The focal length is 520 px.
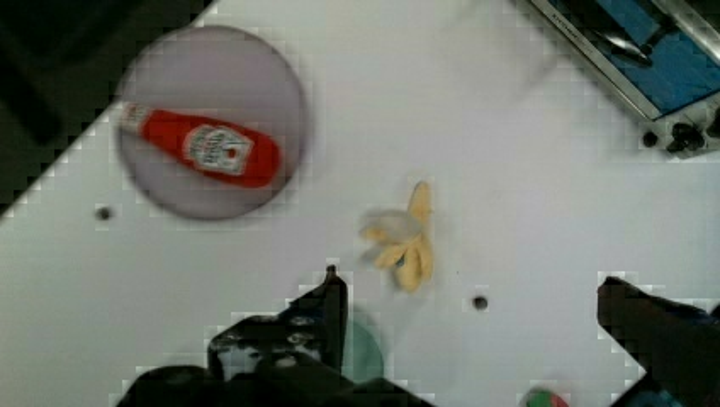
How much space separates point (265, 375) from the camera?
0.313ft

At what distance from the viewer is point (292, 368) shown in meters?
0.096

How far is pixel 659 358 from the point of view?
0.135 meters

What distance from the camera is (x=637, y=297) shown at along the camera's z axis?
0.147 m
